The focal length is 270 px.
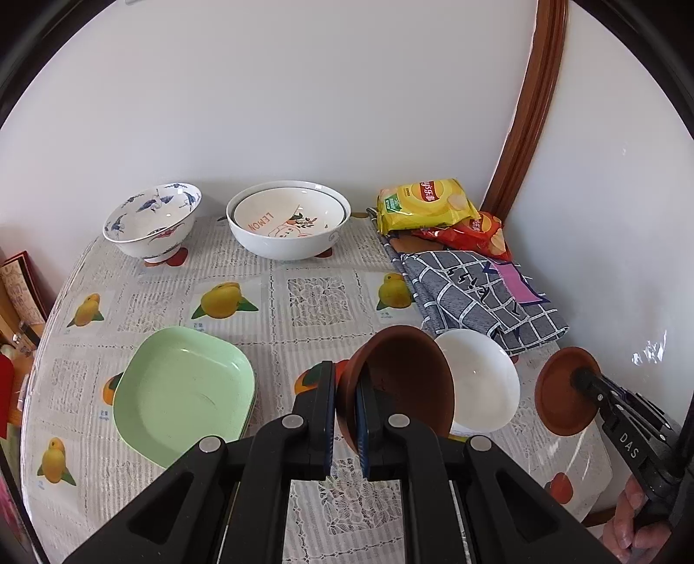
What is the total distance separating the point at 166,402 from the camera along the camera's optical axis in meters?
0.22

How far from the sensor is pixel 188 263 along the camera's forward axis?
0.37m

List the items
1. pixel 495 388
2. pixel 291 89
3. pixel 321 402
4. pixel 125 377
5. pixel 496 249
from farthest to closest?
pixel 496 249 → pixel 291 89 → pixel 495 388 → pixel 125 377 → pixel 321 402

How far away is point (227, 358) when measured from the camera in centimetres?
25.1

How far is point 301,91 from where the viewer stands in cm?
35.2

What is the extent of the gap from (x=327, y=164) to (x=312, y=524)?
55.3cm

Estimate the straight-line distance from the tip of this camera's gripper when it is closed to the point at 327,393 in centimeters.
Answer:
4.3

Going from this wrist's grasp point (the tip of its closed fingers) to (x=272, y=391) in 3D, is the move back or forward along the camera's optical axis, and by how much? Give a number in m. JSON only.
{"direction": "forward", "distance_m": 0.135}

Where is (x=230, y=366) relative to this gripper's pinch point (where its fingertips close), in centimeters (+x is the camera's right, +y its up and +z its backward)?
(-11.4, -3.1, -12.1)

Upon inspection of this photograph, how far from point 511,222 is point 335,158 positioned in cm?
47.8

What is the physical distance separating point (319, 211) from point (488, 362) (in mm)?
365

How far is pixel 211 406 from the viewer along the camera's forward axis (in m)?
0.23

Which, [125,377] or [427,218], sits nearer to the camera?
[125,377]

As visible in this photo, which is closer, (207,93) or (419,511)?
(419,511)

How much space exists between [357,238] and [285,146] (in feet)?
0.73

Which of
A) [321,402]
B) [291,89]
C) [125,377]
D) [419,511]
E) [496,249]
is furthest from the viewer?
[496,249]

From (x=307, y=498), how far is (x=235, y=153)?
1.716 ft

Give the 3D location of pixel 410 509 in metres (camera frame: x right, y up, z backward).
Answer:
(0.015, -0.045, -0.043)

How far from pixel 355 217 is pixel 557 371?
0.46 m

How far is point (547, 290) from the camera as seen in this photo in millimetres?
498

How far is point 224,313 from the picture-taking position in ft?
1.04

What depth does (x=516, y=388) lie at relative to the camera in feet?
0.79

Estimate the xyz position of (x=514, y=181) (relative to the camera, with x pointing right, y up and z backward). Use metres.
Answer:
(0.434, 0.306, -0.522)

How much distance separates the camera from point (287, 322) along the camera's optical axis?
329mm

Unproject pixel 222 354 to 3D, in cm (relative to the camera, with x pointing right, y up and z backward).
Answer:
(-12.4, -5.3, -25.1)

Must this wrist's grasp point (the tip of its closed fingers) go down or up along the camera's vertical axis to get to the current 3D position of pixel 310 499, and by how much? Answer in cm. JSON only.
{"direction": "down", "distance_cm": 14.7}

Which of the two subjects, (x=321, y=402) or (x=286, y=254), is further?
(x=286, y=254)
